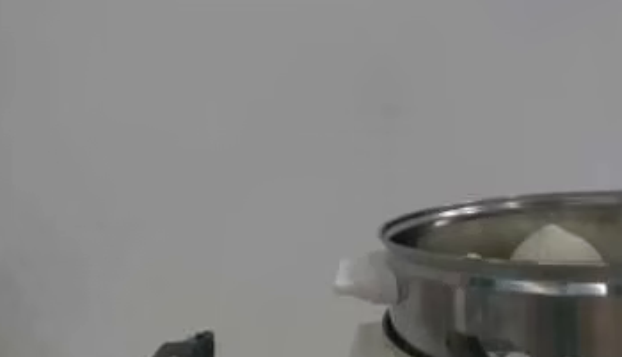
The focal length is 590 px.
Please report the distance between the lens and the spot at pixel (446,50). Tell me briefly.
Roughly 68.2 centimetres from the viewpoint.
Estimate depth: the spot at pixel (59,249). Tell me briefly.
It's roughly 66.9 centimetres from the lens.
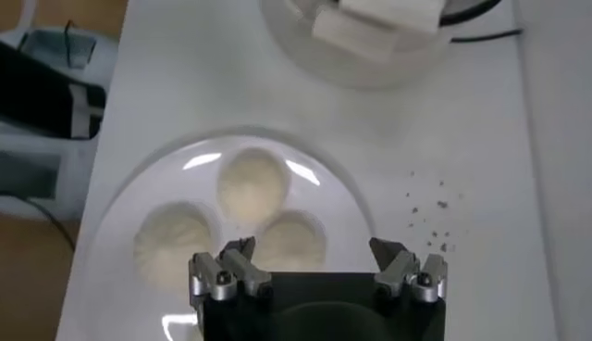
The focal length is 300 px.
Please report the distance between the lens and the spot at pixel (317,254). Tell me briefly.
Roughly 36.7 centimetres from the viewpoint.
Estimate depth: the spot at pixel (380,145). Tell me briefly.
It's roughly 41.7 centimetres from the lens.
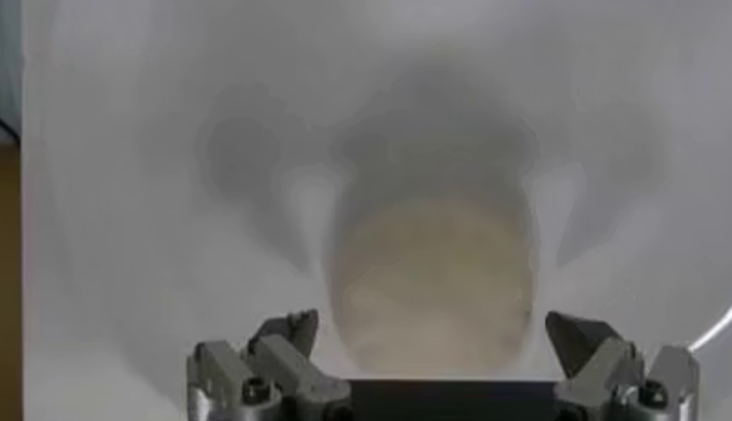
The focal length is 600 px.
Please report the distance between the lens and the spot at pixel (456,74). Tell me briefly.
Roughly 25.6 centimetres from the viewpoint.
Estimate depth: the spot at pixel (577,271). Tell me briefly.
It's roughly 25.7 centimetres from the lens.
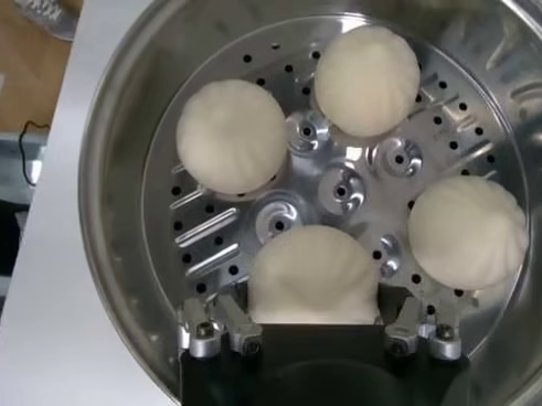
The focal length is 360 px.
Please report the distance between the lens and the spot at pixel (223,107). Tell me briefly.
Roughly 23.2 centimetres from the viewpoint.
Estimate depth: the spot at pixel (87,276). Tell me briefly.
It's roughly 39.5 centimetres from the lens.
